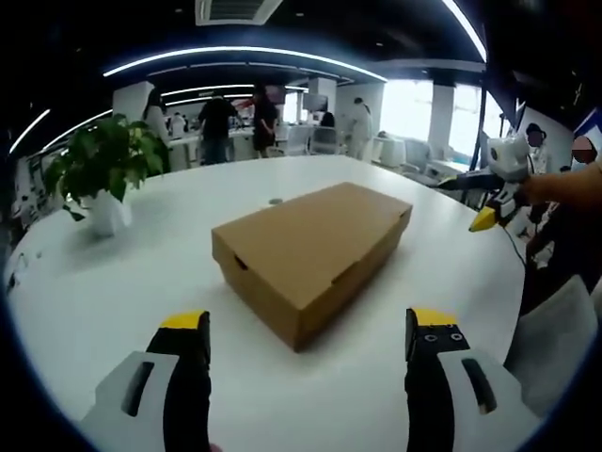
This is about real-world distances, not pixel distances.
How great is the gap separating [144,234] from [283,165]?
69.1cm

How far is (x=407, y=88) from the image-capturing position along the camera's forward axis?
3.88 meters

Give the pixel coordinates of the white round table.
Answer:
(113, 282)

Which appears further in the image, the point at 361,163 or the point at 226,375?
the point at 361,163

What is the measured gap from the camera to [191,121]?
4.54m

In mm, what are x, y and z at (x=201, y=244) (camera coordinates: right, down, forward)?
(-204, 38, 343)

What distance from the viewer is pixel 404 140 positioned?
2448mm

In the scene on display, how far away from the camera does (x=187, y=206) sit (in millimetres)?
483

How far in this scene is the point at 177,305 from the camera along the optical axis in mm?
216

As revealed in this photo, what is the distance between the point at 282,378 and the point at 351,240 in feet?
0.56

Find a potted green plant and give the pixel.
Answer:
[102, 179]

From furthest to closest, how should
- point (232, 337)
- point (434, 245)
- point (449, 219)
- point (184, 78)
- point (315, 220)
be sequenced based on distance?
point (184, 78) → point (449, 219) → point (434, 245) → point (315, 220) → point (232, 337)

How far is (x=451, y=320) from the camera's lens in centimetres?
7.6

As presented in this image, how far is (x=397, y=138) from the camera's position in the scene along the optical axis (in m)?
4.49

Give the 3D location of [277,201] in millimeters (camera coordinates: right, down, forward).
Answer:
(-82, -64, 537)

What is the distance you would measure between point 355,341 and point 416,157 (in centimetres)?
296.3

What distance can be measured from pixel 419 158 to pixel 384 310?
2.96 meters

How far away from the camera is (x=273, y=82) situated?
16.934 ft

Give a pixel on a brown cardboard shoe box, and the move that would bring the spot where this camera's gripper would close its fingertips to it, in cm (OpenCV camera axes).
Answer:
[315, 249], offset (1.0, -2.5, 8.1)

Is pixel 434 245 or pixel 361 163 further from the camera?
pixel 361 163
